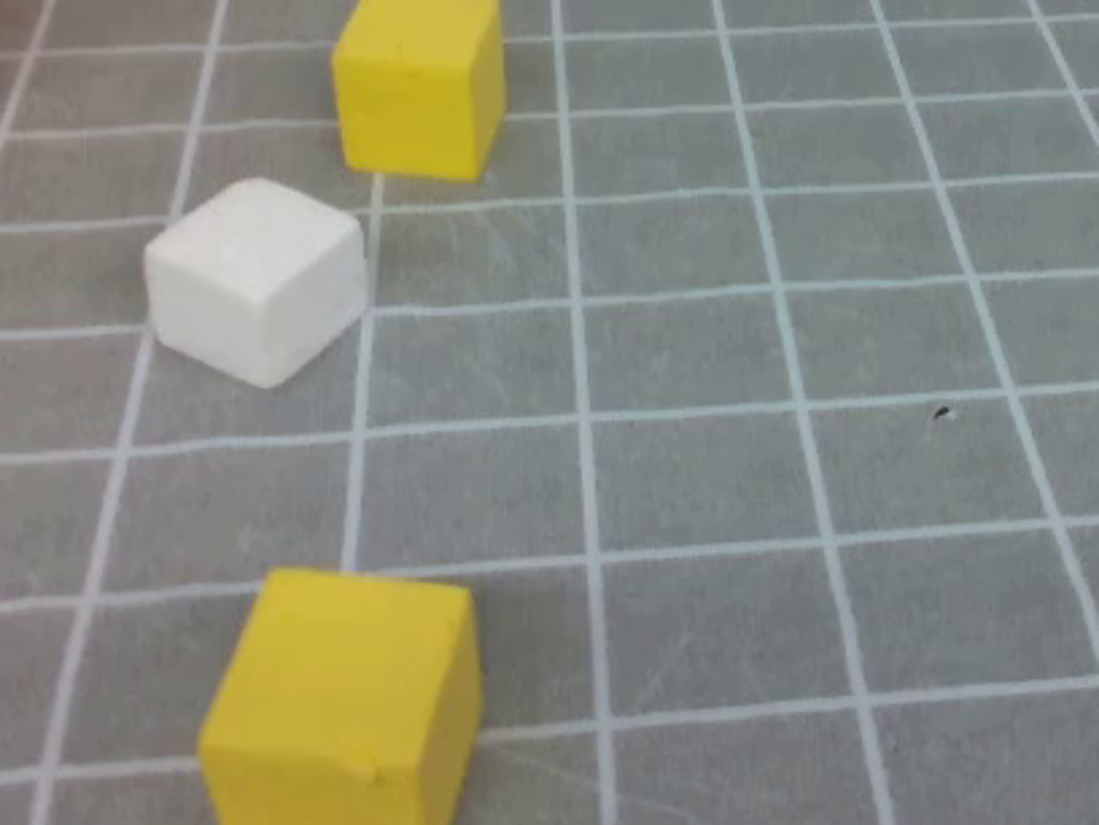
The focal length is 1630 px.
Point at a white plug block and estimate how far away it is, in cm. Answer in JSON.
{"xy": [259, 284], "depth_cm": 35.7}
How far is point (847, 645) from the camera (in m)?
0.327
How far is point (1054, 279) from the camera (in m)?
0.417
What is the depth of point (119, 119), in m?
0.448
